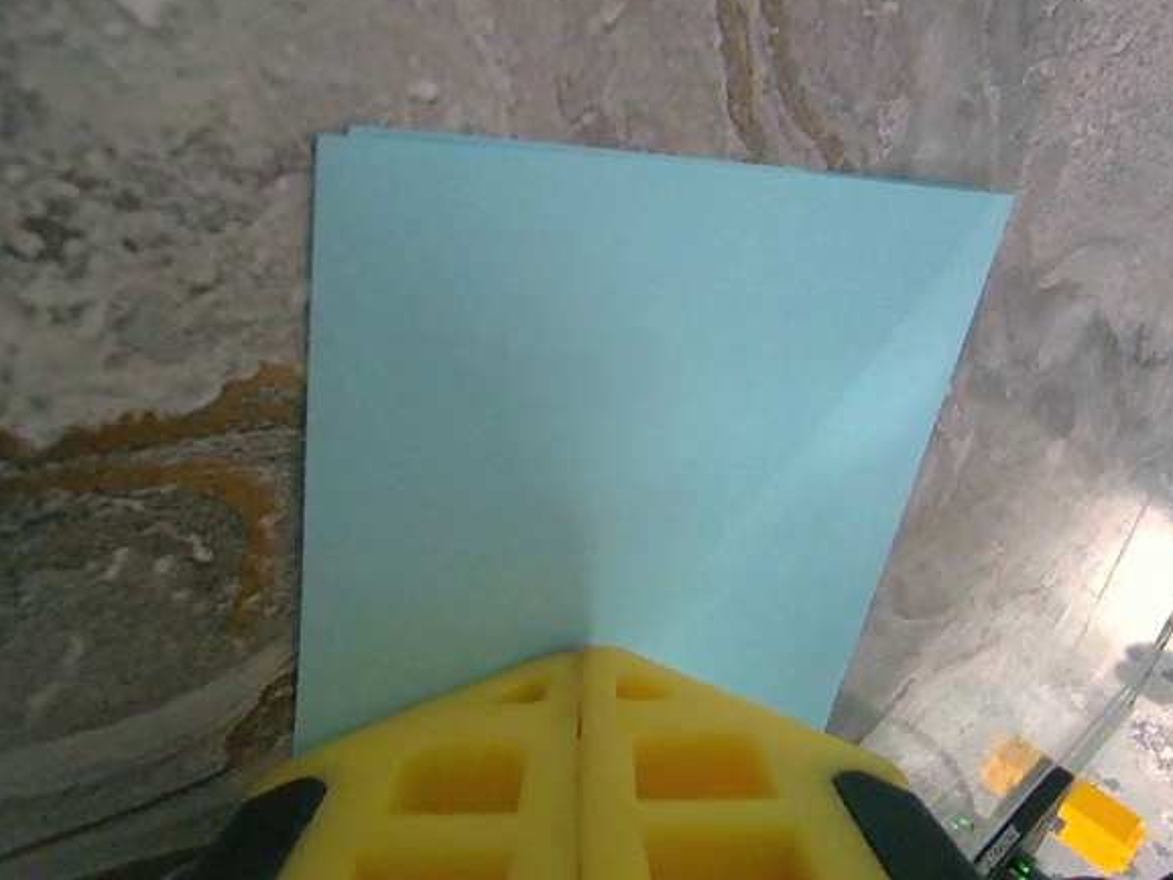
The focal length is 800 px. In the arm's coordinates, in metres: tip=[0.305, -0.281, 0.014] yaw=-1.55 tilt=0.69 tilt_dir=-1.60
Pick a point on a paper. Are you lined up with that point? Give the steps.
Paper: pixel (625, 391)
Where the gripper would land if lowered vertically: (569, 691)
Offset right in the picture ≈ 0.006 m
Offset up in the picture ≈ 0.038 m
Picture right, in the arm's axes = (cos(yaw), sin(yaw)) = (cos(-1.55), sin(-1.55)) = (0.021, -1.000)
Picture up, in the arm's axes = (-sin(yaw), cos(yaw)) = (1.000, 0.021)
Move = offset right × picture right + offset up × picture up = 0.006 × (0.021, -1.000) + 0.038 × (1.000, 0.021) = (0.038, -0.005) m
Target = tip + move = (0.305, -0.281) + (0.038, -0.005) = (0.343, -0.286) m
Length of the move = √(0.038² + (-0.005)²) = 0.038 m
Lined up (within 0.02 m)? 0.038 ≥ 0.02, so no
